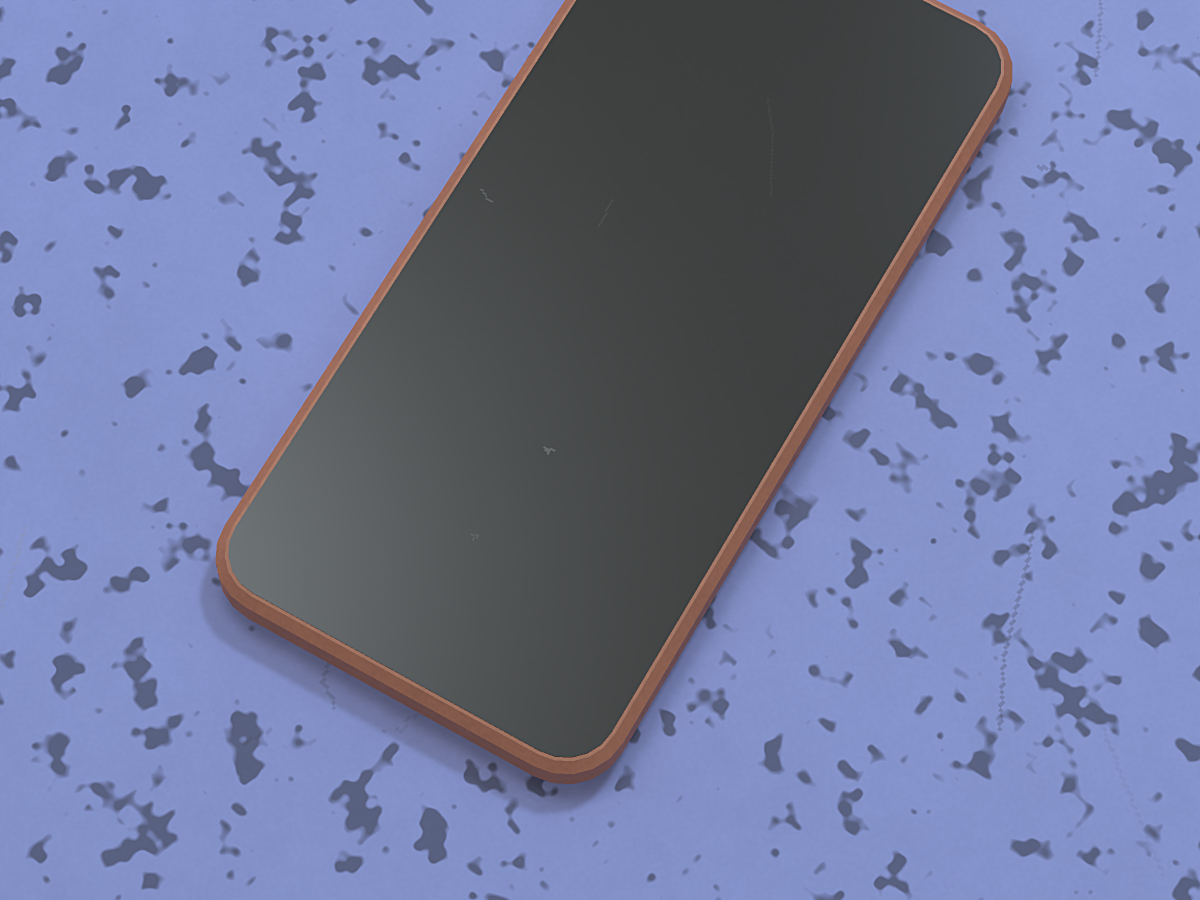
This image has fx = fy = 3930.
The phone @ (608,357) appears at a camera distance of 59.8 centimeters.
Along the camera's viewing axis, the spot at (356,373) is 59.6 centimeters out.
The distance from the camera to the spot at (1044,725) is 58.6 centimeters.
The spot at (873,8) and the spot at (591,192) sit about 5.5 centimeters from each other.
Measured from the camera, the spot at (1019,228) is 61.6 centimeters away.
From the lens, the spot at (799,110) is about 61.4 centimeters away.
